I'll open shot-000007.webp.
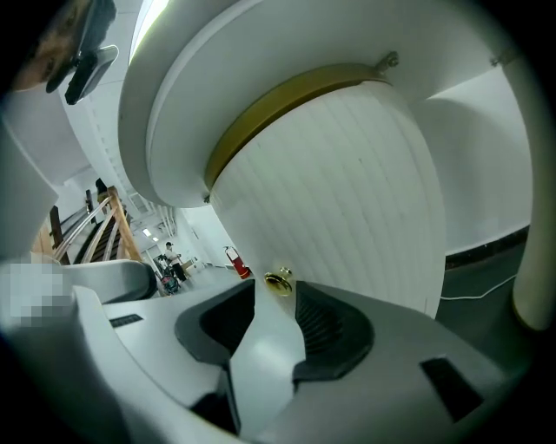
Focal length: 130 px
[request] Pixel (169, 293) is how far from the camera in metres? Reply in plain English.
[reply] Estimated at 2.33m.
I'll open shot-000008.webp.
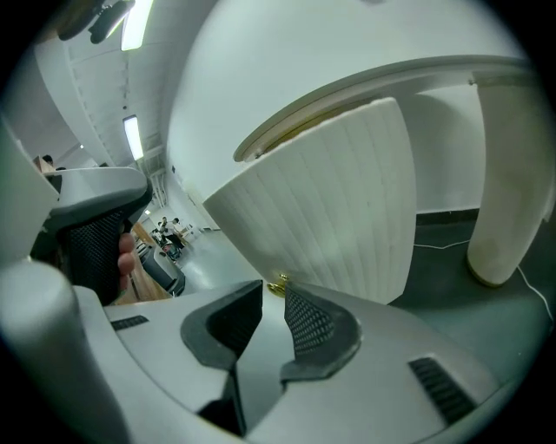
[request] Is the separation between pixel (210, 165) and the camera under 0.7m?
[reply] Nope
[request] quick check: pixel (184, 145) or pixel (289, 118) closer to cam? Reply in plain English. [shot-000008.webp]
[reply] Pixel (289, 118), it seems.
